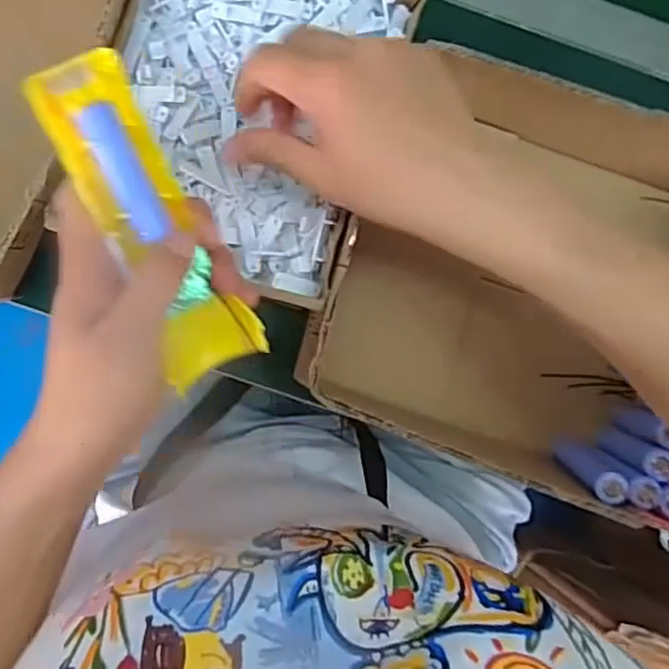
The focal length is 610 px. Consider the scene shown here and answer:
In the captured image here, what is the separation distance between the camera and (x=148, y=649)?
21.7 cm

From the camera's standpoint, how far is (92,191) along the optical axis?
257mm

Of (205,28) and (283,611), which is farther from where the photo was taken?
(205,28)

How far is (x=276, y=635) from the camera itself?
237 millimetres

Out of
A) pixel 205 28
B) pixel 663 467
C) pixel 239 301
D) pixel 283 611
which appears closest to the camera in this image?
pixel 283 611

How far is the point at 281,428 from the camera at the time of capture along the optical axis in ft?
1.791

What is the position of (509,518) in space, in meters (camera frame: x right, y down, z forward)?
(0.154, 0.164, 0.636)

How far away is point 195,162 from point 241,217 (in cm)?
4.3

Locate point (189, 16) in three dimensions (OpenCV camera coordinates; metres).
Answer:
(-0.090, -0.197, 0.343)

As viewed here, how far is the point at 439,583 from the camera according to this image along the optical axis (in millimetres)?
261

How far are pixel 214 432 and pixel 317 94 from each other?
13.18 inches

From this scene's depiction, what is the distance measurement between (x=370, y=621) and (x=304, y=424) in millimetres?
314

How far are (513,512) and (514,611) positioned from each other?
1.325ft

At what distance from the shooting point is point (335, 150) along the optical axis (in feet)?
0.908

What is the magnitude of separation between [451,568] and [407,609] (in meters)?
0.031

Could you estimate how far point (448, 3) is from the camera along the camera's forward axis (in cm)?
43.4

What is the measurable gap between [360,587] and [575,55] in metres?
0.395

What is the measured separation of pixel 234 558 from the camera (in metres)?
0.260

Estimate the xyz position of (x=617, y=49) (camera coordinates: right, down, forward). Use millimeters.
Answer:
(203, -212, 460)

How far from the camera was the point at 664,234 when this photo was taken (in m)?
0.470

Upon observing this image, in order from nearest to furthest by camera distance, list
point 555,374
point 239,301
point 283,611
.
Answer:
point 283,611 → point 239,301 → point 555,374

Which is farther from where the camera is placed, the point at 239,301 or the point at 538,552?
the point at 538,552

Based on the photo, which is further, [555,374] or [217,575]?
[555,374]
